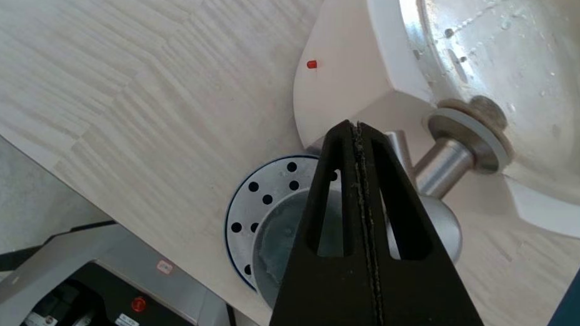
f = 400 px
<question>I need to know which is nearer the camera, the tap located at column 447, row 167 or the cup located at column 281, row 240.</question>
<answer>the tap</answer>
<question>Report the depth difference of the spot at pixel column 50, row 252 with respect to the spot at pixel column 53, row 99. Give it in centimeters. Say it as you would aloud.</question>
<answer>fifty centimetres</answer>
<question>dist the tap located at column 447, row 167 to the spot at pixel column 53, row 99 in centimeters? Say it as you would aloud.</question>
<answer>thirty-five centimetres</answer>
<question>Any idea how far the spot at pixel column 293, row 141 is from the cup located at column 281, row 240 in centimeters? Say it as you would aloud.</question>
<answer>eighteen centimetres</answer>
